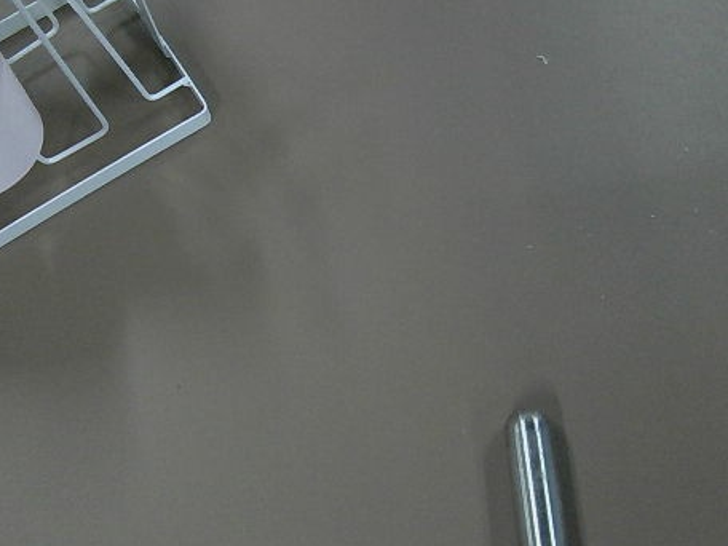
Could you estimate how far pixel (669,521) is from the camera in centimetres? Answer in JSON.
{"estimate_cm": 38.6}
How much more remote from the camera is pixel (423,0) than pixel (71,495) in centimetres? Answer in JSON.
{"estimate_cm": 9.1}
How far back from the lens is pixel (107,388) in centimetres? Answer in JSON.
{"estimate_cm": 40.3}
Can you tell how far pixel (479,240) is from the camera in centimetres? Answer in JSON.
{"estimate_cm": 43.0}
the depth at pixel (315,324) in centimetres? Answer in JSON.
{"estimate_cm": 41.5}
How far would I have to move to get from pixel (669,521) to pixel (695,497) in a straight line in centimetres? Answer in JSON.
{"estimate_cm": 1.9}
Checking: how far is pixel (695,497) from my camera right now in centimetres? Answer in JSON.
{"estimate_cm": 39.0}
